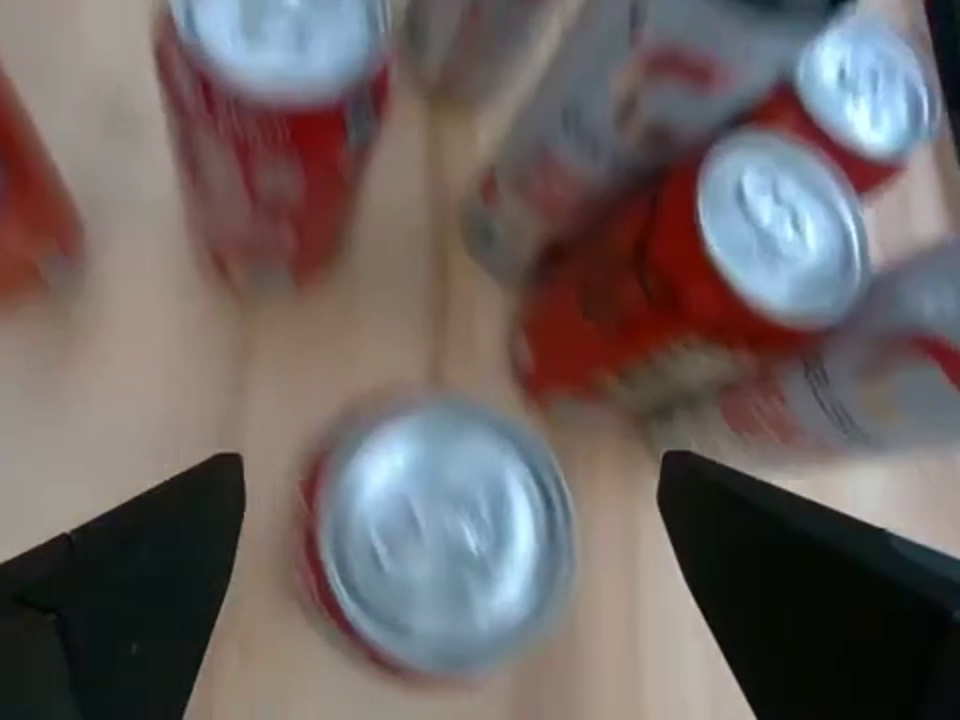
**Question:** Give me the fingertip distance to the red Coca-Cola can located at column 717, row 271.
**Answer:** 10.2 centimetres

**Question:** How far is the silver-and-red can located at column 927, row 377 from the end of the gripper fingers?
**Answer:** 13.7 centimetres

